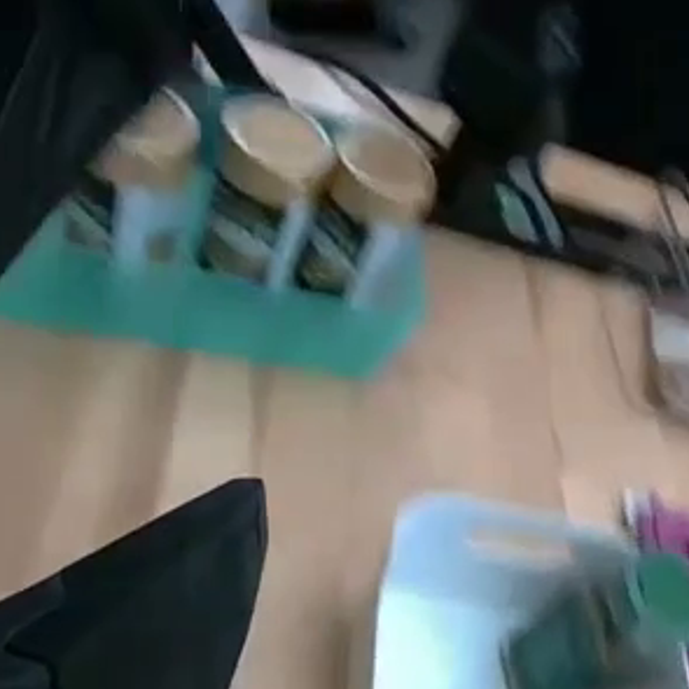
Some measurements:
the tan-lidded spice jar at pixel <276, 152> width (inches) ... 2
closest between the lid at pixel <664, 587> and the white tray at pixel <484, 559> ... lid
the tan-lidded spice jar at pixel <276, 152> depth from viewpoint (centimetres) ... 38
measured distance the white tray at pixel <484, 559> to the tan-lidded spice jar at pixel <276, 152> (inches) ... 9
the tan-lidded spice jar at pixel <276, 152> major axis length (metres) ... 0.10
